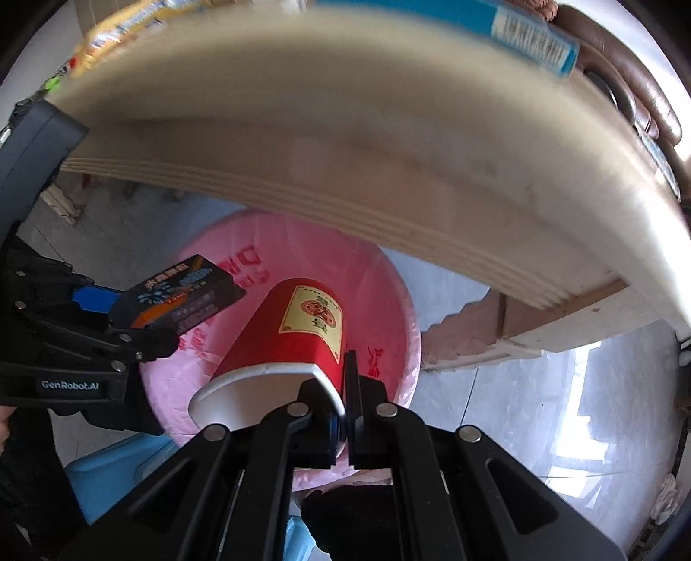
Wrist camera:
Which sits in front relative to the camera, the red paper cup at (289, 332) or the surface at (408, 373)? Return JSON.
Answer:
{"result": "red paper cup at (289, 332)"}
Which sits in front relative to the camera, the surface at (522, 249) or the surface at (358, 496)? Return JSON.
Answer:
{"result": "surface at (522, 249)"}
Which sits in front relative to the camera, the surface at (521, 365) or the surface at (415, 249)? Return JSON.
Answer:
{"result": "surface at (415, 249)"}
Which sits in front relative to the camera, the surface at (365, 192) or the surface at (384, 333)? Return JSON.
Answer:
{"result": "surface at (365, 192)"}
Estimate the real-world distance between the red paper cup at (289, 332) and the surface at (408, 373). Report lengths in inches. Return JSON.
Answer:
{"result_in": 5.1}
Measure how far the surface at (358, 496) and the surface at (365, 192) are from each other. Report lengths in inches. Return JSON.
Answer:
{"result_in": 12.6}
